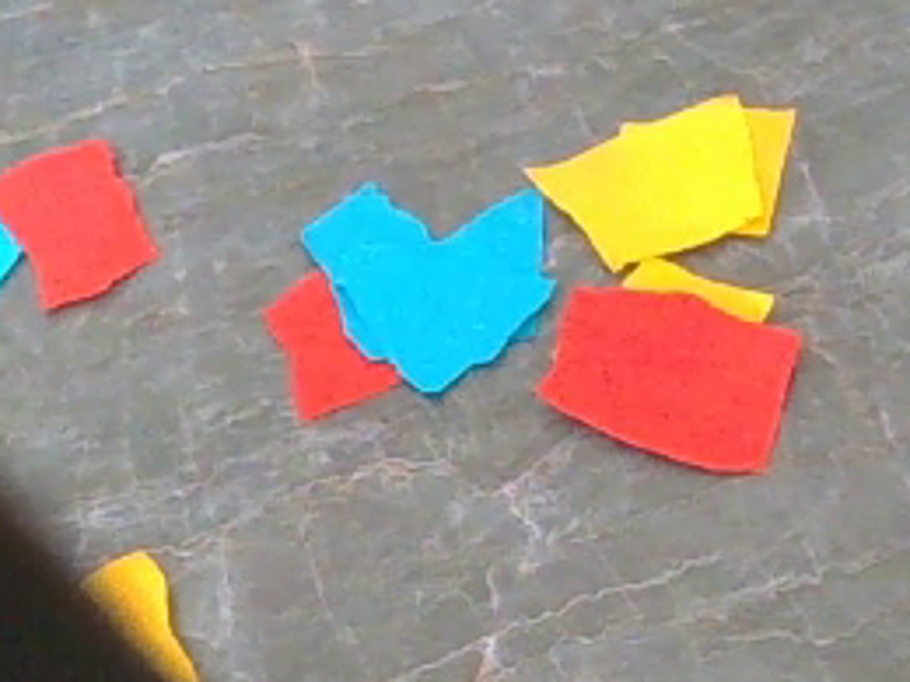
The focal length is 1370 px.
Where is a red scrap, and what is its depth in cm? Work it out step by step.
Pixel: (659, 368)
Edges: (560, 337), (783, 411)
Apparent size = sqrt((783 - 560)**2 + (411 - 337)**2) = 235 px
Actual size ~ 6.3 cm
Distance from the camera = focal length * actual size / apparent size = 1370 * 6.3 / 235 = 36.7 cm
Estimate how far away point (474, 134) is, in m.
0.42
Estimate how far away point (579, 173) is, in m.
0.40
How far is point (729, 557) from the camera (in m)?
0.32
